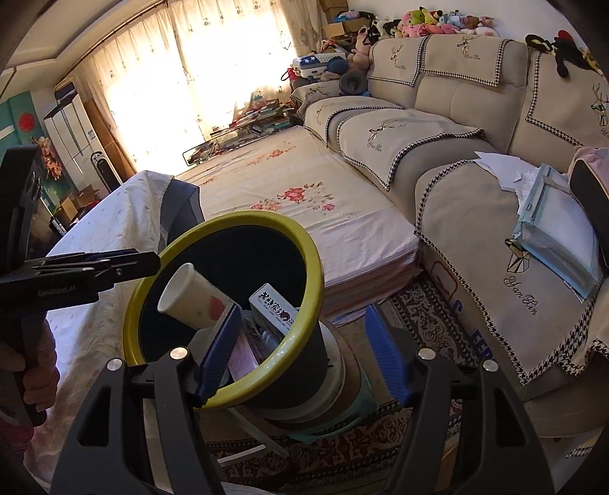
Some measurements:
The cup at (192, 299) and the point at (280, 349) are 10.9 centimetres apart.
Comparing the cup at (192, 299) and the point at (149, 136), the smaller distance from the camera belongs to the cup at (192, 299).
Measured from the camera, the point at (141, 151) is 216.1 centimetres away.
The range from the camera to the point at (364, 149) is 93.3 centimetres.
Comparing the point at (214, 280) with the point at (394, 302), the nearer to the camera is the point at (214, 280).
